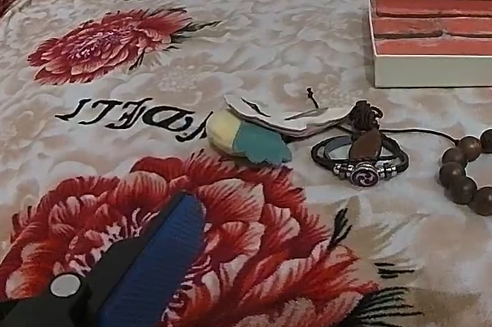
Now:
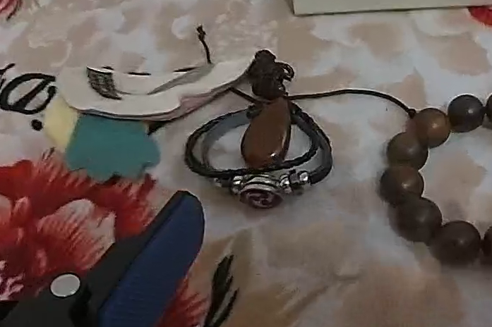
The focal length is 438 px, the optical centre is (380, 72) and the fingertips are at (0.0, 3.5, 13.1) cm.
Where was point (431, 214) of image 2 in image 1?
[471, 185]
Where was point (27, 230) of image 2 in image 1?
[190, 192]
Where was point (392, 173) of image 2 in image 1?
[446, 167]
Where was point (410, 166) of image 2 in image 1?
[457, 163]
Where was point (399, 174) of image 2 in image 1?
[451, 166]
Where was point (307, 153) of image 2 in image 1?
[394, 154]
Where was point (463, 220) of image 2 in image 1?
[490, 187]
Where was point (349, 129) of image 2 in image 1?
[416, 151]
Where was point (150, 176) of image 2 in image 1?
[286, 167]
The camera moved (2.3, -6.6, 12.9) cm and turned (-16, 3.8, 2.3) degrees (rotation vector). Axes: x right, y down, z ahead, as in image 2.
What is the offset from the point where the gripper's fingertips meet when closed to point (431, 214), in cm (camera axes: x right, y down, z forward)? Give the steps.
In image 1: (471, 185)
Lens distortion: small
Corrected for the turn = (471, 185) rotated by (16, -3.8, -2.3) degrees = (440, 57)
Disparity in y = 57 - 214 = -157 px
Pixels from centre = 57 - 72 = -15 px
Depth = (focal length * move down - pixels from centre * move ahead) / disparity = (438 * (-6.6) - (-15) * 12.9) / (-157) = (-2890.8 - (-193.5)) / (-157) = -2697.3 / (-157) = 17.2 cm
Right of the camera ~ 2.1 cm
Down from the camera ~ 5.9 cm
From the fingertips = (right, down, depth) - fingertips = (2.1, 5.9, 17.2) - (0.0, 3.5, 13.1) = (2.1, 2.4, 4.1) cm
Would closing now pinch that exact spot? no
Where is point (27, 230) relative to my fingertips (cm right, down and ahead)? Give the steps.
In image 1: (190, 192)
Lens distortion: too large to triangulate
Estimated depth ~ 15.2 cm
Right of the camera ~ -17.4 cm
Down from the camera ~ 7.8 cm
From the fingertips = (right, down, depth) - fingertips = (-17.4, 7.8, 15.2) - (0.0, 3.5, 13.1) = (-17.4, 4.3, 2.1) cm
Would closing now pinch that exact spot? no
